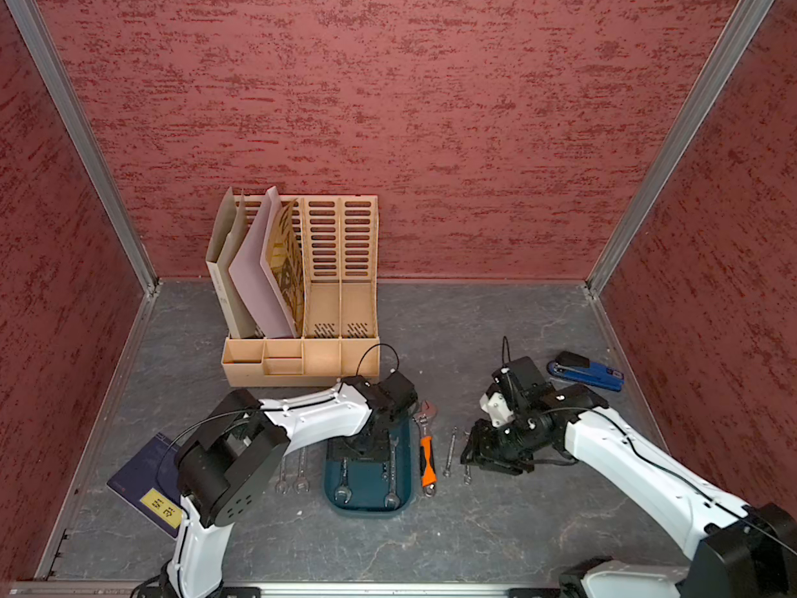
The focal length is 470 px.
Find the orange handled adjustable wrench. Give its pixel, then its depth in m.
(430, 474), 0.895 m
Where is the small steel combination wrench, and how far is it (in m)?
(446, 473), 0.906 m
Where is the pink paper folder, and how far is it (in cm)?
(248, 270), 90.9 cm
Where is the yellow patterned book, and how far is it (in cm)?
(283, 218), 98.7 cm
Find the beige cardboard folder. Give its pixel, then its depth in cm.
(221, 253), 85.2 cm
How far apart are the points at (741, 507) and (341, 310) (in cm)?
83.4
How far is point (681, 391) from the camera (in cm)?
95.6
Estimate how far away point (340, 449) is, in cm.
83.3
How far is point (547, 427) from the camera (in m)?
0.602
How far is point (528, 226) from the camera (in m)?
1.138
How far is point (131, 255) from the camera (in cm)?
117.5
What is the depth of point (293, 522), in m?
0.848
